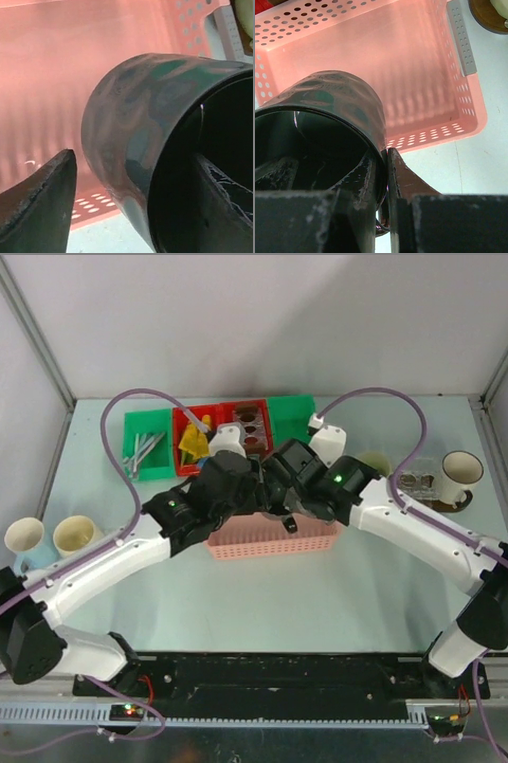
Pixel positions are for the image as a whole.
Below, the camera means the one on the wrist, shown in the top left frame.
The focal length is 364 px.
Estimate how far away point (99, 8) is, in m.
0.369
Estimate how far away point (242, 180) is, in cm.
18.5
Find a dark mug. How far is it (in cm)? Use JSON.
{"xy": [153, 117], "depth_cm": 13.3}
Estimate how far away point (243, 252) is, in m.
0.070
